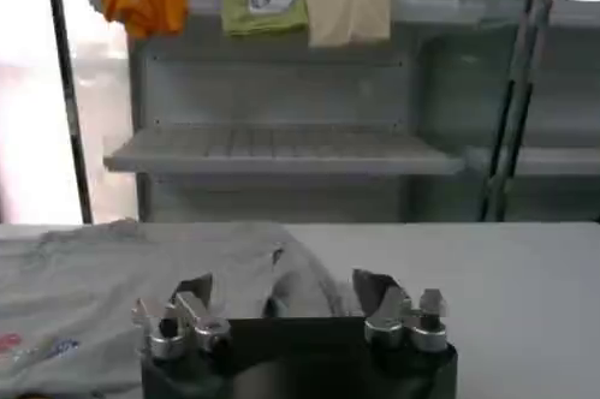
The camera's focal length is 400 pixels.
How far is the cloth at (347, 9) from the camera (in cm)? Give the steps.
Actual size ≈ 18.6 cm
Opposite edges: (308, 9), (390, 9)
Size in pixels = 390 - 308 = 82 px
Distance = focal length × actual size / size in pixels = 400 × 18.6 / 82 = 90.7 cm
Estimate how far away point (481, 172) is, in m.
0.971
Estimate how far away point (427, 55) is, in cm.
125.0
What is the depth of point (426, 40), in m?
1.240
